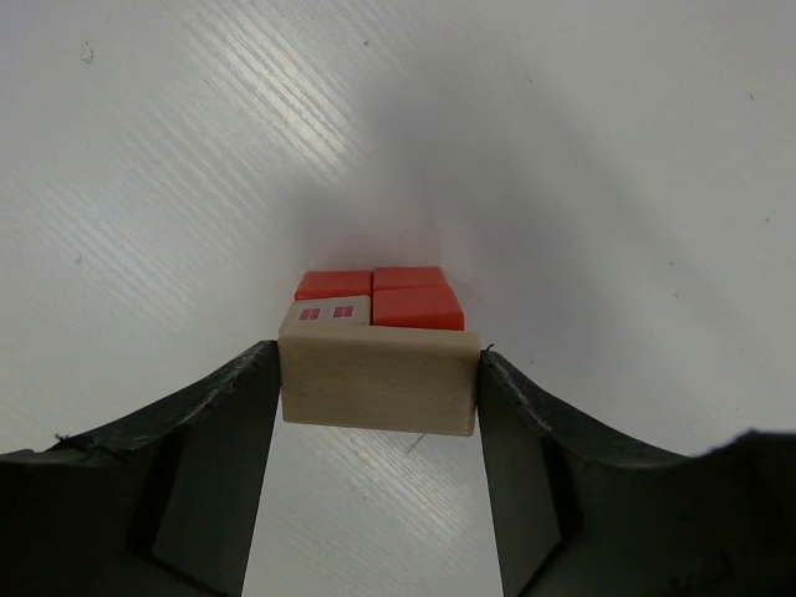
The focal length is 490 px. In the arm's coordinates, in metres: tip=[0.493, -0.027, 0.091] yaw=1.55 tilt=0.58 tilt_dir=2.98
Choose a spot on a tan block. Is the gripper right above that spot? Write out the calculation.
Tan block: at (350, 376)
Where the gripper would land: (378, 357)
Offset right in the image ~ -0.009 m
Offset up in the image ~ -0.003 m
Image right, in the arm's axes = (cos(yaw), sin(yaw)) = (cos(1.55), sin(1.55)) = (0.021, 1.000)
Image up, in the arm's axes = (-sin(yaw), cos(yaw)) = (-1.000, 0.021)
Move = offset right * image right + offset up * image up = -0.009 * (0.021, 1.000) + (-0.003) * (-1.000, 0.021) = (0.003, -0.009) m
Goal = tip + move = (0.493, -0.027) + (0.003, -0.009) = (0.496, -0.036) m
Length of the move = sqrt(0.003**2 + (-0.009)**2) = 0.009 m
Lined up (within 0.02 m)? 0.009 < 0.02, so yes
